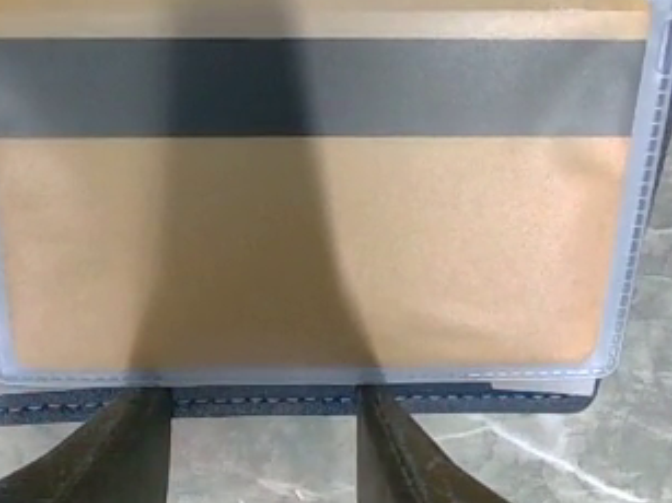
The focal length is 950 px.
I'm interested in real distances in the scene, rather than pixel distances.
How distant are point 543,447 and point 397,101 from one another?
0.08m

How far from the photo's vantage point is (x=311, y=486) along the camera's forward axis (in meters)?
0.17

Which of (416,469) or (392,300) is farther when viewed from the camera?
(392,300)

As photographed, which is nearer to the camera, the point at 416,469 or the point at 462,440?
the point at 416,469

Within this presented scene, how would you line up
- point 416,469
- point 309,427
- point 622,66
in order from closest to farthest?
point 416,469
point 622,66
point 309,427

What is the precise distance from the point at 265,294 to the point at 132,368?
0.91 inches

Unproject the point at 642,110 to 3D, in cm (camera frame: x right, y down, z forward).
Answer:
(4.0, -1.9, 12.8)

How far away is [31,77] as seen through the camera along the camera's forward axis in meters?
0.12

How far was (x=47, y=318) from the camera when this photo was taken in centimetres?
13.2

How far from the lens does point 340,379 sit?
0.464 feet

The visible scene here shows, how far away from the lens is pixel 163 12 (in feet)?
0.38

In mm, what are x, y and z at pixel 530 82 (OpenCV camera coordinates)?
(25, -22, 125)

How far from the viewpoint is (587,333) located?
0.463 ft

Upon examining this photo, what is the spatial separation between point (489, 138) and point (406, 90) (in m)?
0.01

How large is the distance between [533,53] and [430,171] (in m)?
0.02

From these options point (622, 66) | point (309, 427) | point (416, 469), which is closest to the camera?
point (416, 469)

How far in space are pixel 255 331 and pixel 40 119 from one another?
0.137ft

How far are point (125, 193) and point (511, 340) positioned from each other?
2.35 inches

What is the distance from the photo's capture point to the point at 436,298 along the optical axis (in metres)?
0.14

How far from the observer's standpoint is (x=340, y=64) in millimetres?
121

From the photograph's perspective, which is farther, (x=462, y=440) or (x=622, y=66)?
(x=462, y=440)

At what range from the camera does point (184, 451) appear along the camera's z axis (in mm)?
162

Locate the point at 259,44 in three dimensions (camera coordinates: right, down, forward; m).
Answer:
(-0.010, -0.026, 0.119)
